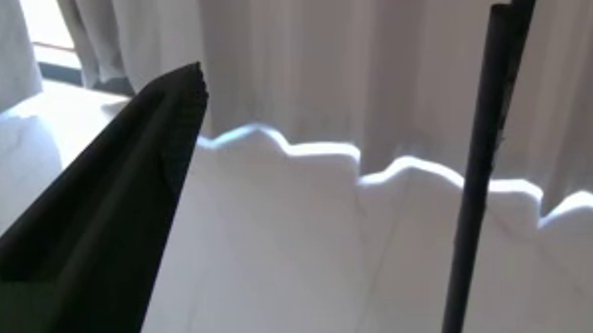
1. What's the z-distance of the point at [520, 114] from the camera?
Roughly 1.3 m from the viewpoint.
2. Compute the depth of the point at [297, 282] in camera coordinates.
Roughly 1.3 m from the viewpoint.
3. how far away is the point at [325, 28] from the point at [162, 16]
Estimated: 0.4 m.
4. How distant is the point at [520, 114] from the point at [297, 282]?
About 0.6 m, straight-line.
5. how far away is the point at [325, 28] from the camera in this shot
Estimated at 1.4 m.
6. Distance, the point at [484, 330] to the point at [225, 162]?
approx 0.7 m
7. For my depth test, please say which of the point at [162, 16] and the point at [484, 330] is the farther object.
The point at [162, 16], it's more distant.
8. distance camera the point at [225, 162]
I'd estimate 1.5 m.
